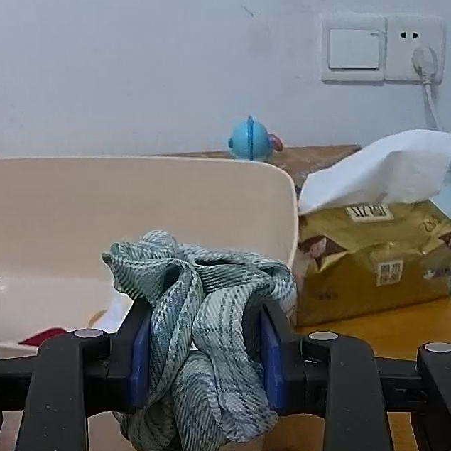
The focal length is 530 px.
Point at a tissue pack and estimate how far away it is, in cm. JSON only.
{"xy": [363, 256], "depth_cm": 36.2}
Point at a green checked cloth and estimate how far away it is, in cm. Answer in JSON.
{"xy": [206, 400], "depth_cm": 11.3}
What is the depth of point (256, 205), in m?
0.38
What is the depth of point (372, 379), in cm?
7.9
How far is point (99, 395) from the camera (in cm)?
9.3
